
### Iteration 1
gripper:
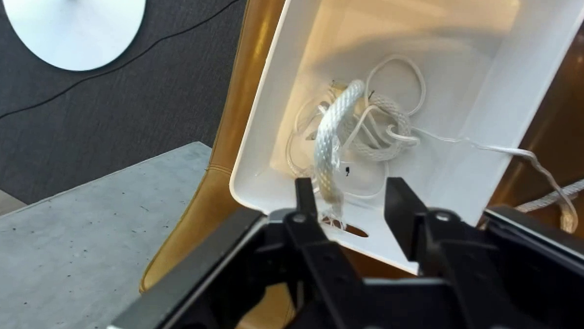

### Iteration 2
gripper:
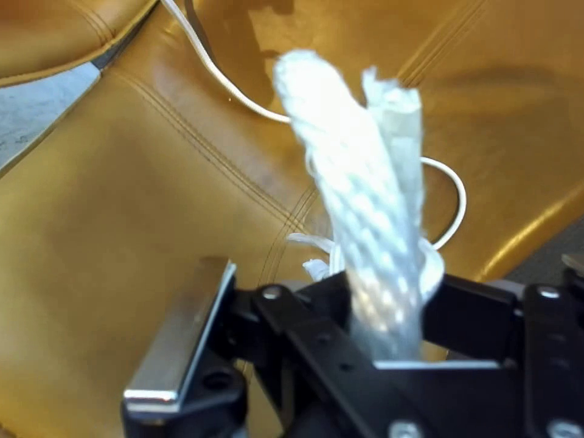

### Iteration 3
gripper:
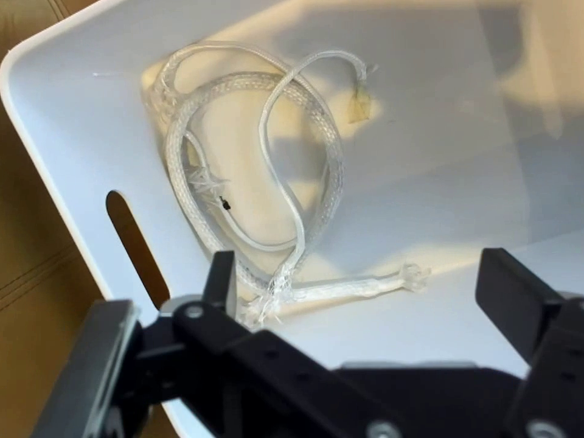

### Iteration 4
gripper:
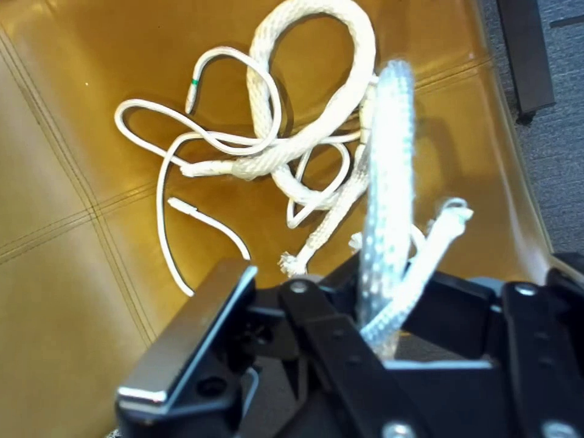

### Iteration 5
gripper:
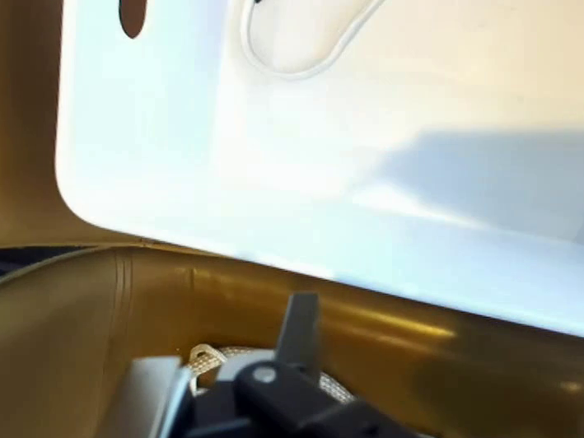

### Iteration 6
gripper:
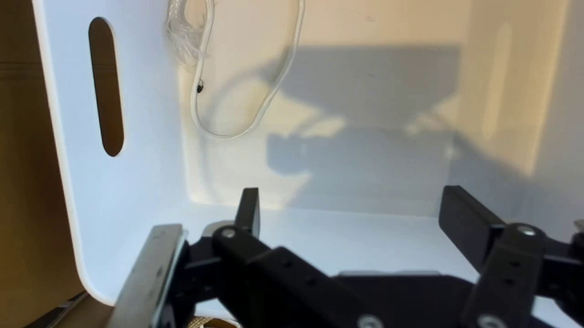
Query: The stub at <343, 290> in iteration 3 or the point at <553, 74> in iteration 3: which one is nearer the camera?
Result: The point at <553, 74> in iteration 3, by the look of it.
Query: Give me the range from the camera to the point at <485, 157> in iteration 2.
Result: The camera is 42 cm from the point at <485, 157> in iteration 2.
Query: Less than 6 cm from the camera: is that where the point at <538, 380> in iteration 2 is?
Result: No.
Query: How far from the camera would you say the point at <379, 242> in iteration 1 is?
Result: Roughly 49 cm from the viewpoint.
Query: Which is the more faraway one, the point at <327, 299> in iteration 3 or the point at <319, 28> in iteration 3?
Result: The point at <327, 299> in iteration 3 is the more distant one.
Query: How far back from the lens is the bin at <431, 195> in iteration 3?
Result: Estimated at 39 cm.
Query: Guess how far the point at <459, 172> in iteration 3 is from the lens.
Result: Its depth is about 38 cm.
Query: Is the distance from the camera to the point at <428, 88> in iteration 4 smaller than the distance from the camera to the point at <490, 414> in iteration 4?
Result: No.
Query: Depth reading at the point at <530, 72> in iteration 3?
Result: Around 35 cm.
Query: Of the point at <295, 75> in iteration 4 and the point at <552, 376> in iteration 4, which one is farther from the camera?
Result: Looks like the point at <295, 75> in iteration 4.
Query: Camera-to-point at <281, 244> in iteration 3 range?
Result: The point at <281, 244> in iteration 3 sits about 42 cm away.
